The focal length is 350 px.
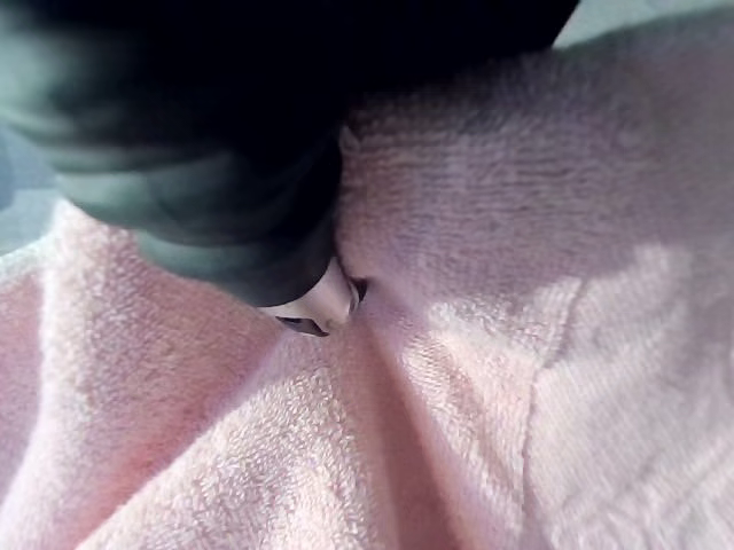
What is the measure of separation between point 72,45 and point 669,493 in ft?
0.522

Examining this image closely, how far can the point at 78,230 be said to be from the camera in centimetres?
8.5

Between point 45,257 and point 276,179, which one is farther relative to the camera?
point 45,257

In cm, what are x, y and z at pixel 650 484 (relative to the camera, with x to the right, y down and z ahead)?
(8.5, 5.7, 9.9)

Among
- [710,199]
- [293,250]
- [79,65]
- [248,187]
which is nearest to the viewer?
[79,65]

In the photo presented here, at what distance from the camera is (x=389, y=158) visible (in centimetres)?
8.6

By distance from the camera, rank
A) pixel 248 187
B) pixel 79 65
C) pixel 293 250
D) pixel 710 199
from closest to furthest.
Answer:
pixel 79 65, pixel 248 187, pixel 293 250, pixel 710 199

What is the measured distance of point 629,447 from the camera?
9.8cm

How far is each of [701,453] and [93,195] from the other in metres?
0.157

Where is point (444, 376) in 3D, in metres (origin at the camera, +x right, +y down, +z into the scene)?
(0.023, 0.023, 0.092)

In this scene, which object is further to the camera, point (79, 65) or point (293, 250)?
point (293, 250)

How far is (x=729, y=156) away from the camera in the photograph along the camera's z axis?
9.6 centimetres

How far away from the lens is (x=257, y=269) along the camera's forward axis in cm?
7.7

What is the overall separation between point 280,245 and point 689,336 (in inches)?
4.66

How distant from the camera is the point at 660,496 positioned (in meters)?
0.099

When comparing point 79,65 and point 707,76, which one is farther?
point 707,76

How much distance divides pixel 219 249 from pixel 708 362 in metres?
0.135

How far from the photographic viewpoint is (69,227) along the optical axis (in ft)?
0.283

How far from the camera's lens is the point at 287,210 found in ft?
0.222

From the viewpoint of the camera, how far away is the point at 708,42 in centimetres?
9.7

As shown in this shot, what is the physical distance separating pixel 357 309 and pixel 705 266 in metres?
0.103

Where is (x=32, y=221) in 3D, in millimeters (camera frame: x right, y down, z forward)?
(-141, -29, 150)

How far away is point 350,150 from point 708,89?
0.113 metres
